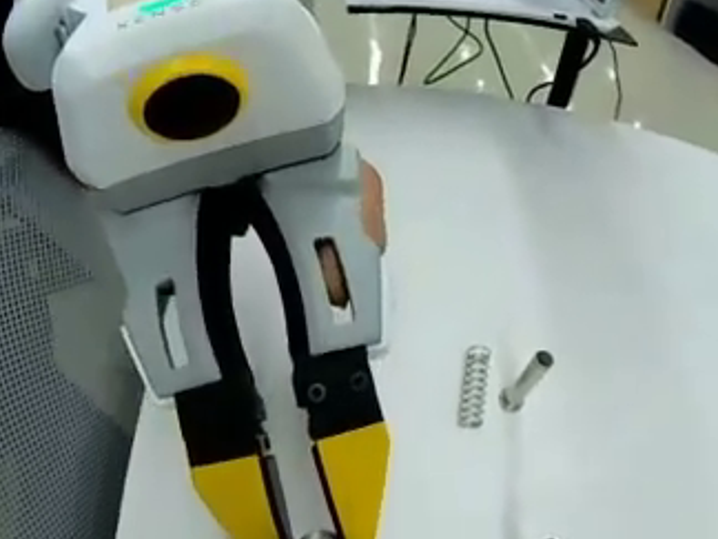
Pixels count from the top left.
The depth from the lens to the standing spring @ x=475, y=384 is 28.2 cm.
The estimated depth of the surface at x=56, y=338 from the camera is 23.6 cm.
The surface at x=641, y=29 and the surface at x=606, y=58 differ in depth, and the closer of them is the surface at x=606, y=58.
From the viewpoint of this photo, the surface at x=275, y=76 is 10.0 cm away.
